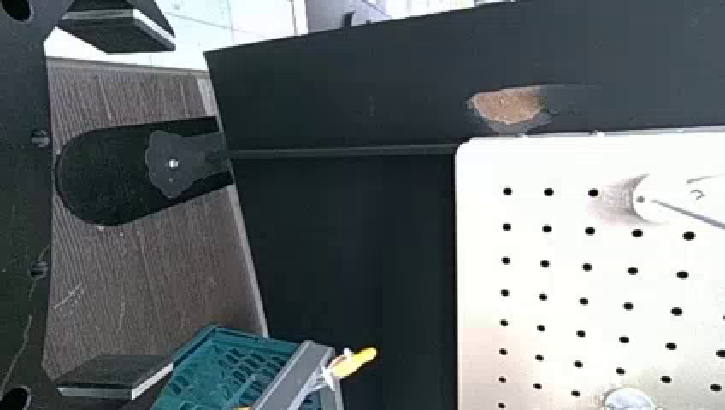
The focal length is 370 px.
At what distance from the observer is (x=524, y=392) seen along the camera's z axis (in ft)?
1.061

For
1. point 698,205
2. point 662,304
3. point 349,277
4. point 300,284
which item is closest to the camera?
point 698,205

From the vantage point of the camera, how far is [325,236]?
0.409 meters

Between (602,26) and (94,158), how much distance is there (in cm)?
39.2

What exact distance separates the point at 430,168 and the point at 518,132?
0.080 metres

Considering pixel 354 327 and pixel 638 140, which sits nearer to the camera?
pixel 638 140

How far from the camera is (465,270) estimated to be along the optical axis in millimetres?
313

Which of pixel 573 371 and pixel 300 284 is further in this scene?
pixel 300 284

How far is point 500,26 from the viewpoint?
278 mm

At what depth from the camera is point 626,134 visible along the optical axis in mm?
251

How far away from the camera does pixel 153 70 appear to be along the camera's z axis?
34.8 cm

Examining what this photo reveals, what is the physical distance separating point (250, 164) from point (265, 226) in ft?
0.246

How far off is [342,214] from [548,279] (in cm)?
20.1

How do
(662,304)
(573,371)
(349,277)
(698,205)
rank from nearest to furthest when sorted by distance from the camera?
(698,205) → (662,304) → (573,371) → (349,277)

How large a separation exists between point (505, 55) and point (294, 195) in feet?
0.809

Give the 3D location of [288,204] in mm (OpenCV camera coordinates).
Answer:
(-84, 1, 416)

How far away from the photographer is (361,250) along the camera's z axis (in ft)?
1.298

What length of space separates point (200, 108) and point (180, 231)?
0.135 meters

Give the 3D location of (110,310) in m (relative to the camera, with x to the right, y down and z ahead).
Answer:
(-0.214, 0.090, 0.310)

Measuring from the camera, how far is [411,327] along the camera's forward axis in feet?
1.312

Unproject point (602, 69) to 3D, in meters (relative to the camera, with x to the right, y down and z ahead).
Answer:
(0.172, -0.096, 0.262)

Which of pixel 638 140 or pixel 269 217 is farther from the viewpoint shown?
pixel 269 217

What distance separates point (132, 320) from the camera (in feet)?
1.077
